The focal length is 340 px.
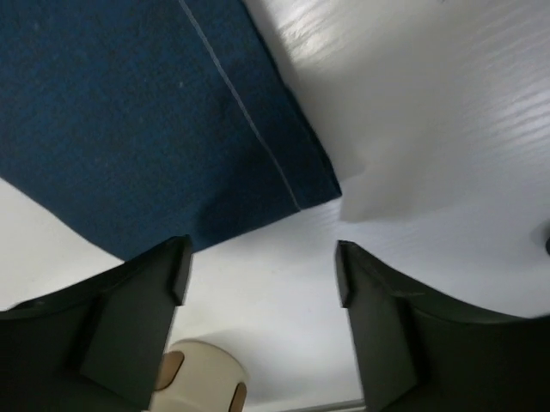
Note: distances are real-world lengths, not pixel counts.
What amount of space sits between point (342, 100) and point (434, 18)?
0.04 metres

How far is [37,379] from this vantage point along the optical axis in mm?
63

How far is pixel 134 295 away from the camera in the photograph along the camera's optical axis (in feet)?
0.33

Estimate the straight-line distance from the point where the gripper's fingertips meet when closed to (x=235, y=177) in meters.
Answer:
0.03

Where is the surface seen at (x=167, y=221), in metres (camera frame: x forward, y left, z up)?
(0.173, 0.055, -0.006)

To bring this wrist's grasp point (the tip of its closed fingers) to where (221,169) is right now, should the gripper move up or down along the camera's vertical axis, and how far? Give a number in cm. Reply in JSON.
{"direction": "up", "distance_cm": 3.4}

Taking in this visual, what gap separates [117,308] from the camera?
0.09 m

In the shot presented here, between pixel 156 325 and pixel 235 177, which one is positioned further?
pixel 235 177

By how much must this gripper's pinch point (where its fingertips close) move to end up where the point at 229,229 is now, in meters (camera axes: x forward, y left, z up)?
(0.023, 0.017, 0.006)

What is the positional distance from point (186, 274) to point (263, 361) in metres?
0.11

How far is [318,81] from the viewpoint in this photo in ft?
0.43

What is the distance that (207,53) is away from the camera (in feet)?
0.41

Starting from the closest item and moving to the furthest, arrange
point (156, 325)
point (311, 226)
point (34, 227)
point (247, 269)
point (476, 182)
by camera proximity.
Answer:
point (156, 325), point (476, 182), point (311, 226), point (247, 269), point (34, 227)

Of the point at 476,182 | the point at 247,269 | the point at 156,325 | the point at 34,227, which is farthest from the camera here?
the point at 34,227

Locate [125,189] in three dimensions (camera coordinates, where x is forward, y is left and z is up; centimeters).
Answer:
(16.3, 7.3, 1.0)

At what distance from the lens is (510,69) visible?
117 mm

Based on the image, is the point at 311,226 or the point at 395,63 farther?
the point at 311,226

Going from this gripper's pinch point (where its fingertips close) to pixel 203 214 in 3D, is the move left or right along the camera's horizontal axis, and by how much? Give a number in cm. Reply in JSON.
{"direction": "left", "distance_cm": 2.9}

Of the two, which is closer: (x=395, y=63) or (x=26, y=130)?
(x=395, y=63)

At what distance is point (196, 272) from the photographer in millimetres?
202

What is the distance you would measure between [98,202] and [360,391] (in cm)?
20.4

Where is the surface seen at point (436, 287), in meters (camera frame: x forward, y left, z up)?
(0.170, -0.082, -0.040)

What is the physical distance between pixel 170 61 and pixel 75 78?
44 millimetres

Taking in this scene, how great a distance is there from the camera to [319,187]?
0.15 metres

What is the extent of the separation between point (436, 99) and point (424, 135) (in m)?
0.01

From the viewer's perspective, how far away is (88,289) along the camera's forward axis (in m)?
0.09

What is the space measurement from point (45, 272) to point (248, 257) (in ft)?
0.51
